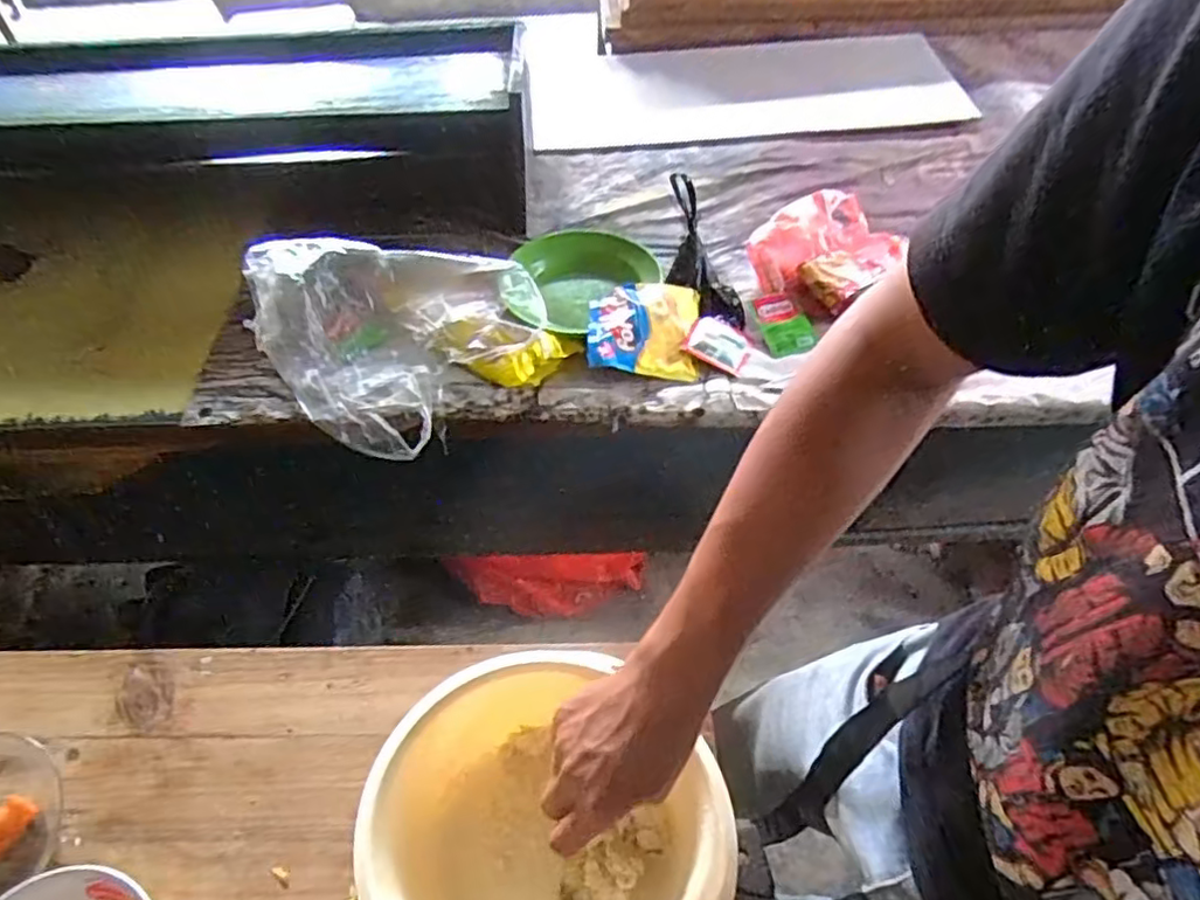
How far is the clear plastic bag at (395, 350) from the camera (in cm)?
85.7
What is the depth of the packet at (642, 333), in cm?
88.2
